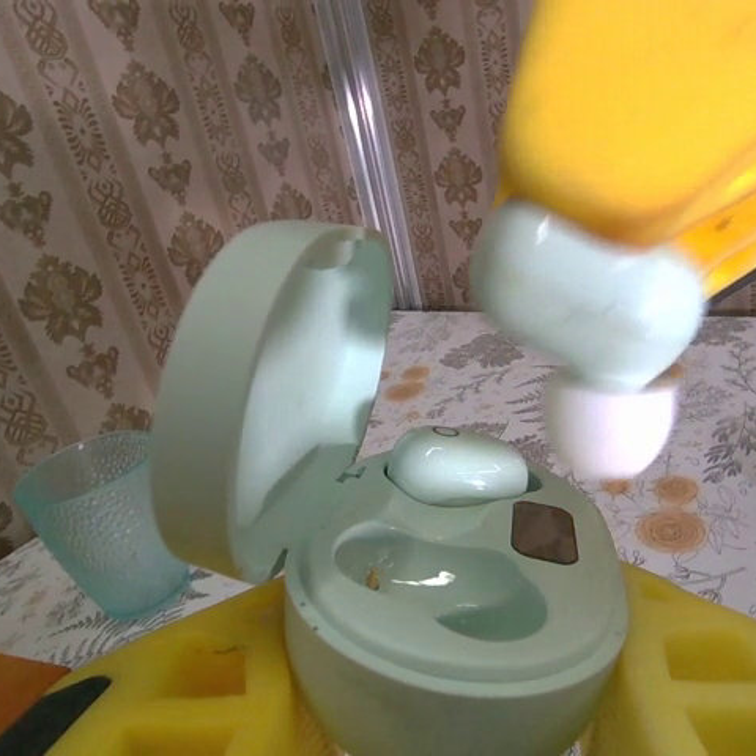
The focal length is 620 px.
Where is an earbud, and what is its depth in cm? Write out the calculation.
Location: (438, 465)
Opposite edges: (388, 466), (526, 466)
Span in the image = 526 − 388 = 138 px
Actual span ≈ 2.1 cm
Depth = focal length × actual span / span in the image = 620 × 2.1 / 138 = 9.4 cm
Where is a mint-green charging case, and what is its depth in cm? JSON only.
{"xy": [449, 633], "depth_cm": 5.7}
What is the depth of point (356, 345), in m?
0.098
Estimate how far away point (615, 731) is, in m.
0.060
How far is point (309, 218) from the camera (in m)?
0.740
